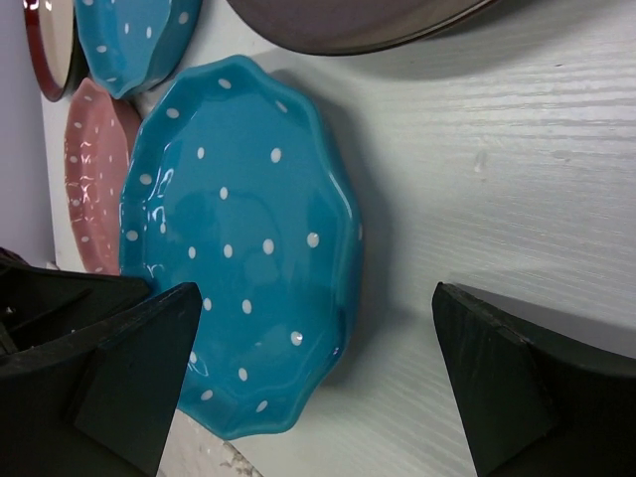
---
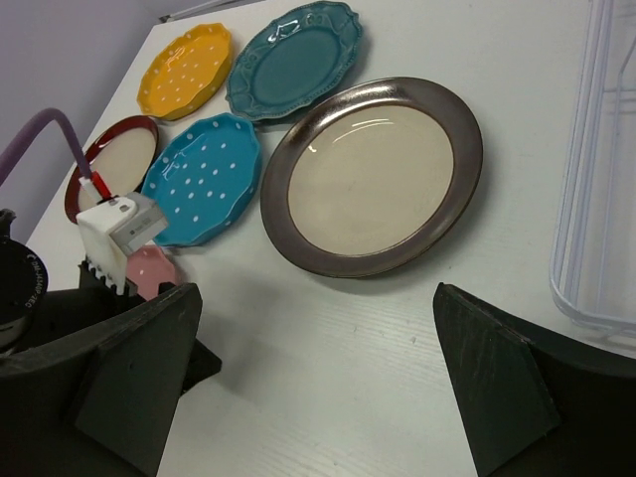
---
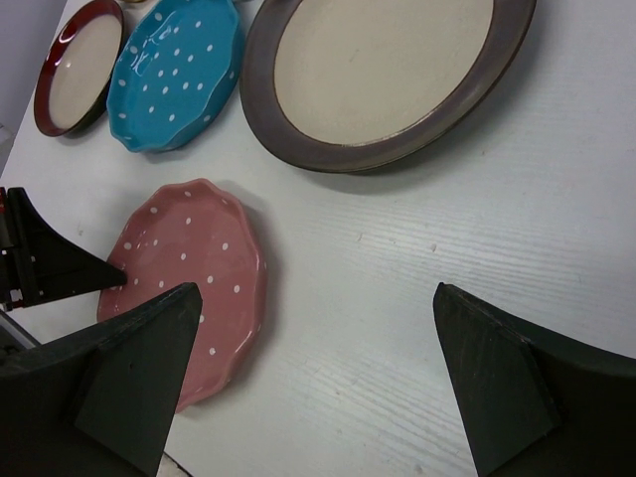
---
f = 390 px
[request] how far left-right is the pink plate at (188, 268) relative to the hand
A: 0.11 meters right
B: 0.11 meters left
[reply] B
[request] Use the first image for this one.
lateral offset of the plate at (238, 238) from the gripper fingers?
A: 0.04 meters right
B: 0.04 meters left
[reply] B
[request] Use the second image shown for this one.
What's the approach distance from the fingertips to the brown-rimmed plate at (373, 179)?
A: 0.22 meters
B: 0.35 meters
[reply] A
